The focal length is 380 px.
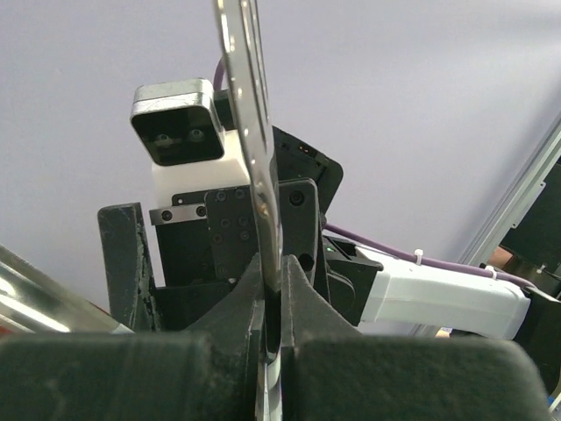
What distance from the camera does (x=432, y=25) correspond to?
646 mm

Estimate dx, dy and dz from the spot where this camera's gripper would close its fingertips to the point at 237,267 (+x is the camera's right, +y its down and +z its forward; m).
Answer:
(-0.022, 0.011, 0.063)

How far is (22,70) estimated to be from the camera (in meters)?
0.584

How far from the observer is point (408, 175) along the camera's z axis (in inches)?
27.49

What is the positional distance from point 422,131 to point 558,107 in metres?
0.280

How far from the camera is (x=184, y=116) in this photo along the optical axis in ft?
0.641

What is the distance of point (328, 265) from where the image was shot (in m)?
0.303

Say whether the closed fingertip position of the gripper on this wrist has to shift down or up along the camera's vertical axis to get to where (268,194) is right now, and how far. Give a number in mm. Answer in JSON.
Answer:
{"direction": "up", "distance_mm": 24}

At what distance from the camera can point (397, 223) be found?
711 mm

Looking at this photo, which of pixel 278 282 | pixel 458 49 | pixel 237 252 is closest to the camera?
pixel 278 282

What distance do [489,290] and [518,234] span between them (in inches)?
24.43

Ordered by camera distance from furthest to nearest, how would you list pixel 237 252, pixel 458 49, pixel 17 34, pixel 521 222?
pixel 521 222 > pixel 458 49 > pixel 17 34 > pixel 237 252

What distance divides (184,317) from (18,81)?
57.7 centimetres

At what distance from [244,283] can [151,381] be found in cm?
7.8

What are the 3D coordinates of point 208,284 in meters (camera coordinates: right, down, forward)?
(-0.042, 0.043, 0.216)

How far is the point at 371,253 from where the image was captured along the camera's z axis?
0.357 meters

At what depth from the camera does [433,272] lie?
0.362 m

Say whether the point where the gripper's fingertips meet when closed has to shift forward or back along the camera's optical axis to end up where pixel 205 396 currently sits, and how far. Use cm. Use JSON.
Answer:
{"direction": "back", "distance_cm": 11.6}

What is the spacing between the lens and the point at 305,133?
0.659 metres

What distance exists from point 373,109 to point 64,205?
55.2 cm

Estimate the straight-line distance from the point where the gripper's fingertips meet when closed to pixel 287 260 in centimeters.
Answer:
1.6

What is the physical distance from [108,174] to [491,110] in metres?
0.693

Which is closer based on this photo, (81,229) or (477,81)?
(81,229)

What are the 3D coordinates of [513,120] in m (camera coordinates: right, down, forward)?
(0.439, -0.169, 0.706)

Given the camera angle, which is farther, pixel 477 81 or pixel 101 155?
pixel 477 81

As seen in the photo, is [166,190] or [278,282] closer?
[278,282]

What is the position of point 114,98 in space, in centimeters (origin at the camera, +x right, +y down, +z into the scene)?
(-26.8, -18.0, 60.7)
